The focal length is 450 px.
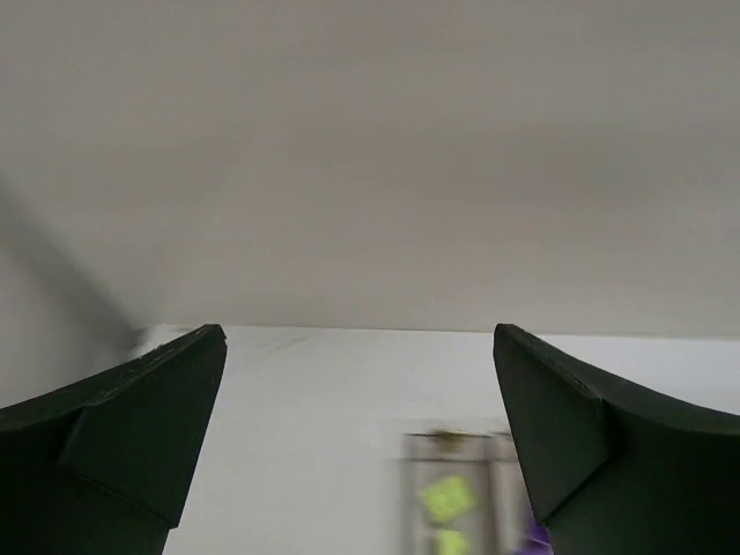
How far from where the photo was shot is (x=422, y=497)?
17.49 inches

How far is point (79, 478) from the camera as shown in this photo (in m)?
0.078

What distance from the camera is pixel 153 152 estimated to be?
40.0 cm

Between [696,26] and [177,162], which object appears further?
[177,162]

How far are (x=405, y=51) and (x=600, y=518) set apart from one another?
305 millimetres

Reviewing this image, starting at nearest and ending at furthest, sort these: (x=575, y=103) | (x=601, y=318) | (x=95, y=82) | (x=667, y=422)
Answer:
1. (x=667, y=422)
2. (x=575, y=103)
3. (x=95, y=82)
4. (x=601, y=318)

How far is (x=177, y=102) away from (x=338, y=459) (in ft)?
1.252

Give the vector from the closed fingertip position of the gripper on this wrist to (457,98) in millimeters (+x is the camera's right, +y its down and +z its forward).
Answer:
(68, -153, 183)

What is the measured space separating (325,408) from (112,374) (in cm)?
45.1

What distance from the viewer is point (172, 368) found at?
11.4 centimetres

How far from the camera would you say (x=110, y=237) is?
19.83 inches

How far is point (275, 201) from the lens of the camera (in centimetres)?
43.4

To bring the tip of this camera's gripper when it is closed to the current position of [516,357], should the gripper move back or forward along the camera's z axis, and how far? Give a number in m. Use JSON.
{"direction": "back", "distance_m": 0.022}

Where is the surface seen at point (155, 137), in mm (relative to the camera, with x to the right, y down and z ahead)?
(-187, -126, 386)

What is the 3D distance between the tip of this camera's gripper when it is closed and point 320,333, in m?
0.460

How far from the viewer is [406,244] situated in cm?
46.4

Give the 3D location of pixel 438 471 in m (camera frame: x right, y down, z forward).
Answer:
(0.069, 0.197, 0.474)

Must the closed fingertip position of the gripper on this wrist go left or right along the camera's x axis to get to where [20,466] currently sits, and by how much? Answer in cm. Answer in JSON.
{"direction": "left", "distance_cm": 4.6}

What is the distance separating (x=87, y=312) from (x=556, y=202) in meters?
0.605

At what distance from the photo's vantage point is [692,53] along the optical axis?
0.292 metres

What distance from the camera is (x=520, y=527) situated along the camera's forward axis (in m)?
0.431

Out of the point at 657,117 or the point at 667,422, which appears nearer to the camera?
the point at 667,422

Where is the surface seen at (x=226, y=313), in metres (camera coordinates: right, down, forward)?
(-0.199, 0.040, 0.611)

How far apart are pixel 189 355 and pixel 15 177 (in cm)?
45.8

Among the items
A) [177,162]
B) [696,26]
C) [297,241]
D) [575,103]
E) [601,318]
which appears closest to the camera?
[696,26]

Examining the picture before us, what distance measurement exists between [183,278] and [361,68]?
0.354 m
